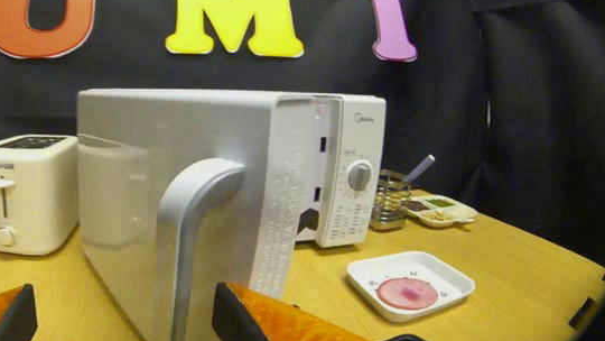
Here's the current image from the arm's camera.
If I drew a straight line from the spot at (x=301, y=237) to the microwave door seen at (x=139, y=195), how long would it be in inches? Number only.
13.1

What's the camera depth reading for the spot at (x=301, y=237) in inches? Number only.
20.7

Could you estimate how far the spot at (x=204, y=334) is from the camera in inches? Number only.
6.6

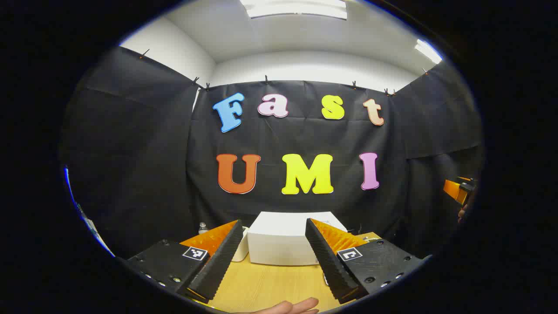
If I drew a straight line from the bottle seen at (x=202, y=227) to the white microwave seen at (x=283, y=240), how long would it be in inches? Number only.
15.1

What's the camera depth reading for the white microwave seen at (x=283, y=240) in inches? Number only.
17.0

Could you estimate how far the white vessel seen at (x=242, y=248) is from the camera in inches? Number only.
18.4

